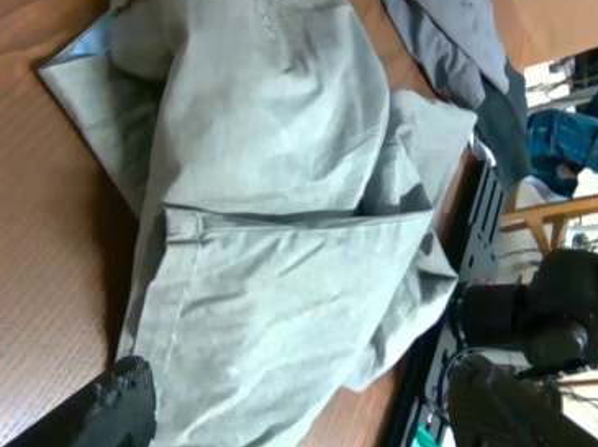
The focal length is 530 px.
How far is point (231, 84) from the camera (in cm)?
28.3
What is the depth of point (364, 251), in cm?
33.3
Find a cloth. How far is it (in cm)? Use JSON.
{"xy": [280, 166], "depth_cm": 30.5}
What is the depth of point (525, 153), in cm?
69.0
